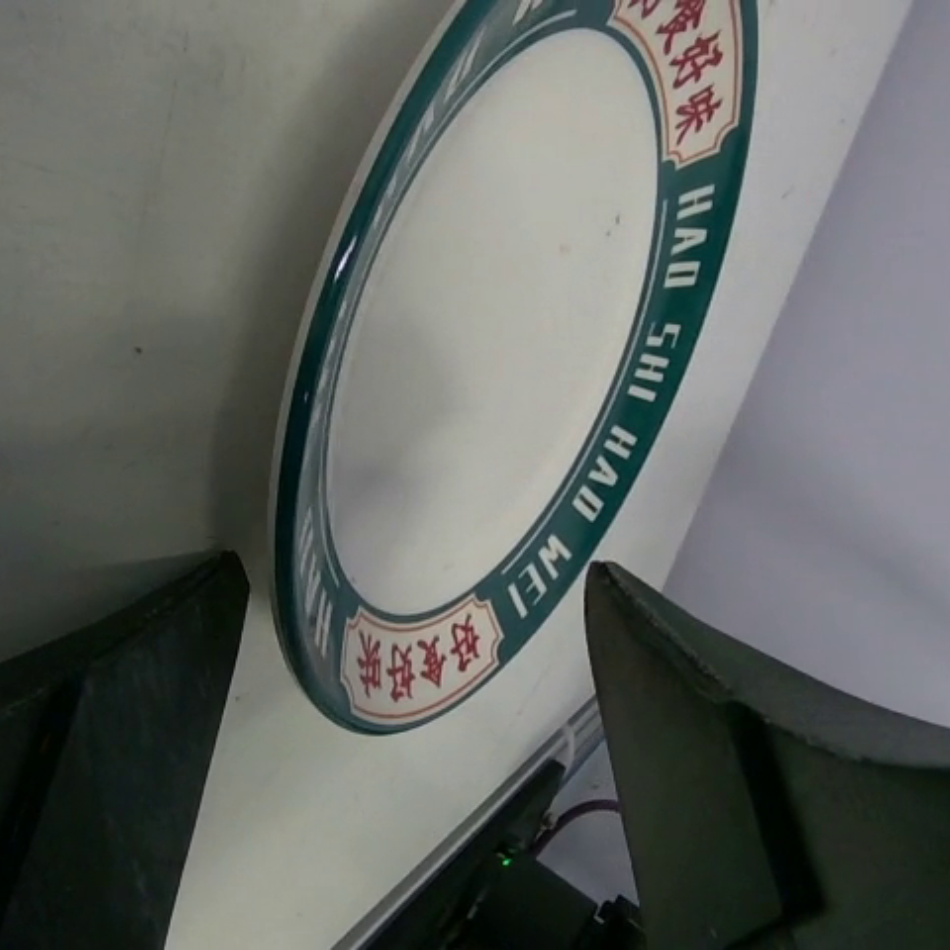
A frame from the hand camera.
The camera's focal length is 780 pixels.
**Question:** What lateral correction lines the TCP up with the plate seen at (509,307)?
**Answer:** 2.2 centimetres right.

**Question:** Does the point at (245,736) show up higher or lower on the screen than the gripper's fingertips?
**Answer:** Lower.

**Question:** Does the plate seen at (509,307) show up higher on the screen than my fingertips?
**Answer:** Yes.

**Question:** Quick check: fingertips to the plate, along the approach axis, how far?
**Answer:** 7.2 centimetres.

